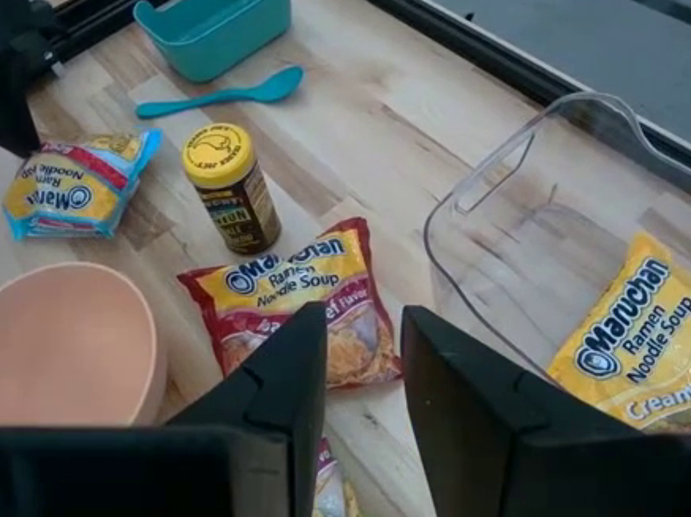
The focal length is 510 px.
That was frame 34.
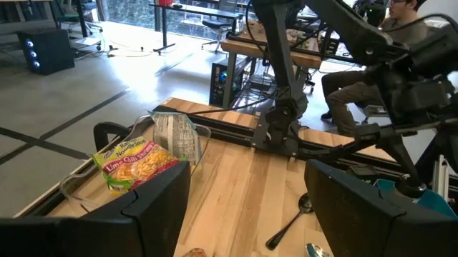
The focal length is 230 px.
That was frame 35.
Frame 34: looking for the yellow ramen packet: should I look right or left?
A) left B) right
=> B)
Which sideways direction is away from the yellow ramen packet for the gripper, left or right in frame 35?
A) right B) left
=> A)
